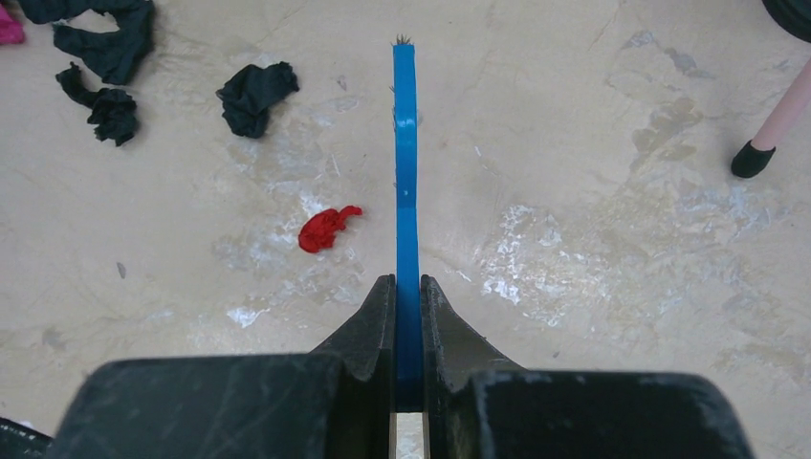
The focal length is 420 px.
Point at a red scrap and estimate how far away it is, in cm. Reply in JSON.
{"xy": [317, 236], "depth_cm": 31.5}
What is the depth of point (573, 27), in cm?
33.4
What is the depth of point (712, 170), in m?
0.315
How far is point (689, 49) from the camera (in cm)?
32.7
